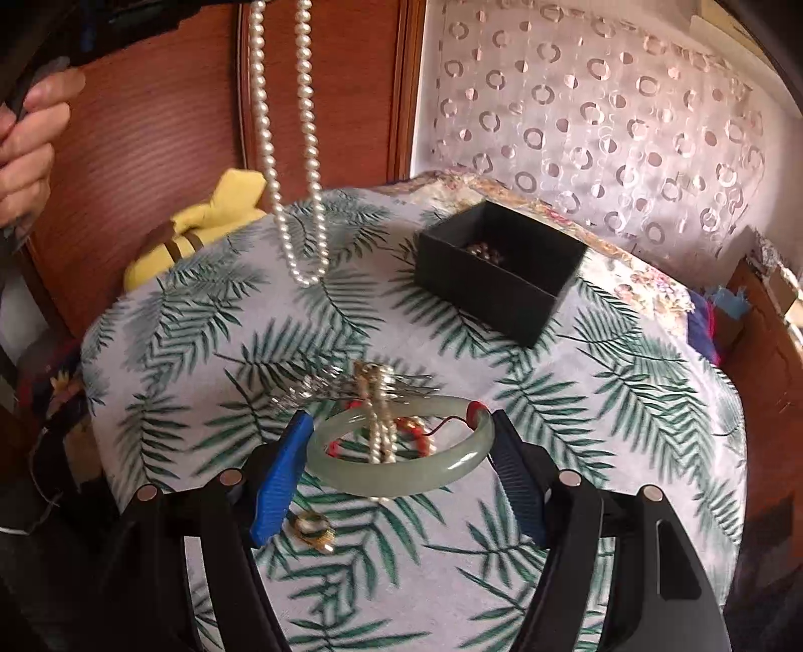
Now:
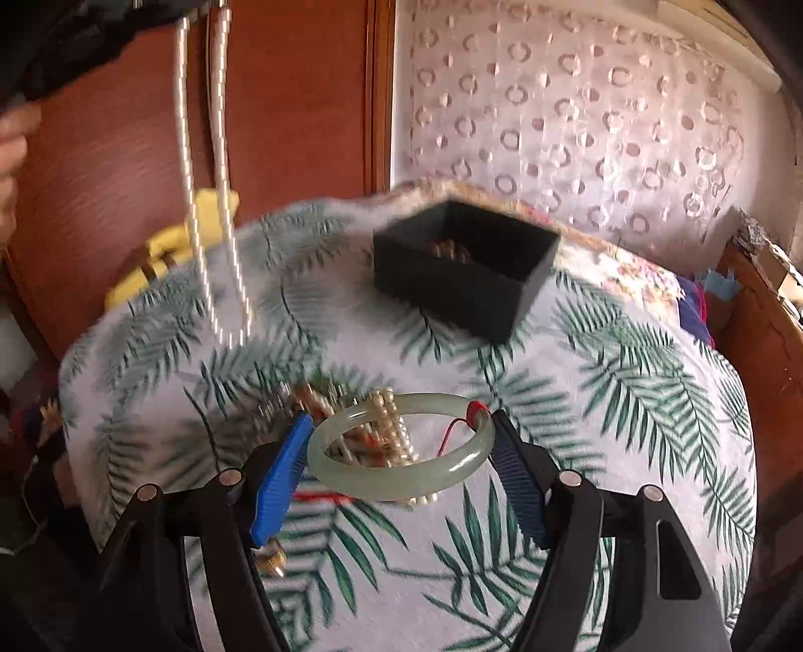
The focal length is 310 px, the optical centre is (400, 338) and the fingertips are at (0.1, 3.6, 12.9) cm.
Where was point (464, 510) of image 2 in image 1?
[494, 493]
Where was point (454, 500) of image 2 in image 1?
[484, 484]
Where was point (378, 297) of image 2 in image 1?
[418, 292]
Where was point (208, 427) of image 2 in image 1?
[252, 409]
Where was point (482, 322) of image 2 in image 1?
[514, 326]
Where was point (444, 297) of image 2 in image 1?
[480, 299]
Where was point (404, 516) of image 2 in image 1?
[443, 497]
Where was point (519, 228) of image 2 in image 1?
[550, 238]
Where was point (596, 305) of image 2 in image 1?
[613, 316]
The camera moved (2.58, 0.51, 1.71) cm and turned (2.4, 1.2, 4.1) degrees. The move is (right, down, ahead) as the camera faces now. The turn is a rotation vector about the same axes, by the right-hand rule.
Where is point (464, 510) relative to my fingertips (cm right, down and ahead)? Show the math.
Match in image 1: (494, 493)
Lens distortion: too large to triangulate
Estimated depth ~ 14.1 cm
Right of the camera ~ 3.3 cm
Down from the camera ~ 8.9 cm
From the fingertips = (right, down, depth) - fingertips = (3.3, 8.9, 14.1) - (0.1, 3.6, 12.9) = (3.2, 5.3, 1.2) cm
Between the fingers? no
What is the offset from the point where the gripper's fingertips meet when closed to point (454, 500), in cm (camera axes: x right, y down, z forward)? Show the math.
Match in image 1: (484, 484)
Lens distortion: too large to triangulate
Estimated depth ~ 14.5 cm
Right of the camera ~ 2.8 cm
Down from the camera ~ 8.5 cm
From the fingertips = (right, down, depth) - fingertips = (2.8, 8.5, 14.5) - (0.1, 3.6, 12.9) = (2.7, 4.9, 1.6) cm
Between the fingers? no
